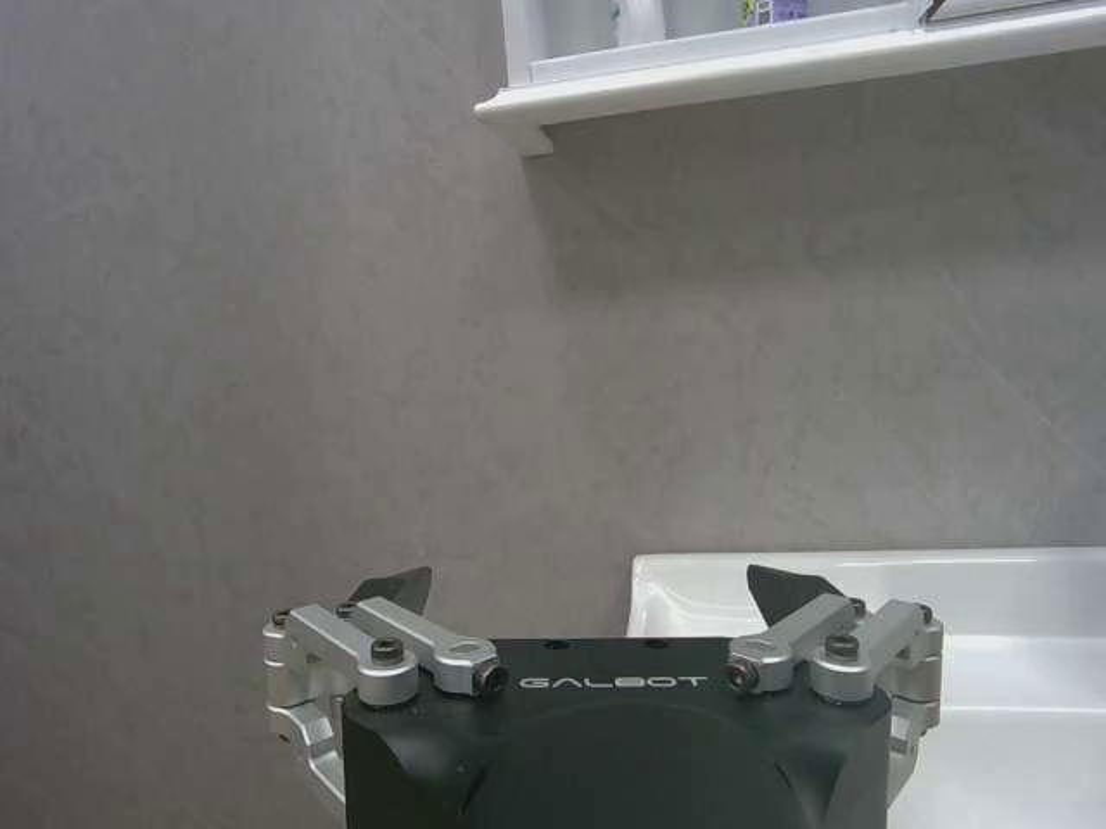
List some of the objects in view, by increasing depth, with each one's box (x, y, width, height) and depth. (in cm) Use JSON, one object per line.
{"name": "white wall shelf", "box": [475, 0, 631, 155], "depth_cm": 46.9}
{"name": "white ceramic sink", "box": [629, 547, 477, 282], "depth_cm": 47.2}

